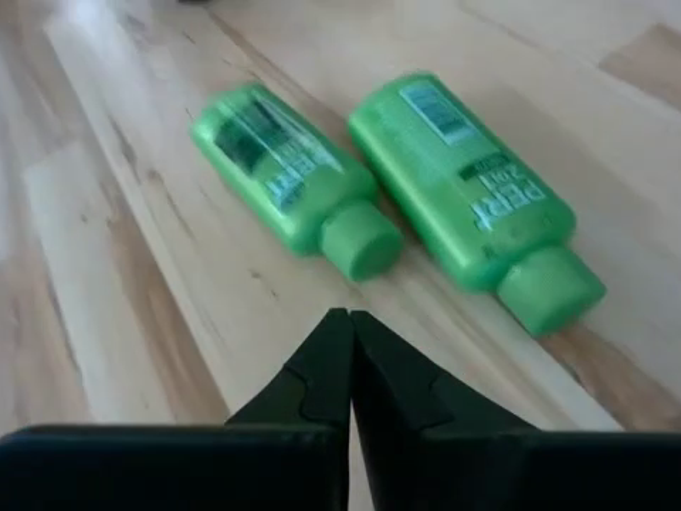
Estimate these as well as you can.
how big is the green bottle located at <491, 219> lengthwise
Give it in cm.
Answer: 9.6 cm
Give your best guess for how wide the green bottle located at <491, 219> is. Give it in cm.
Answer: 3.8 cm
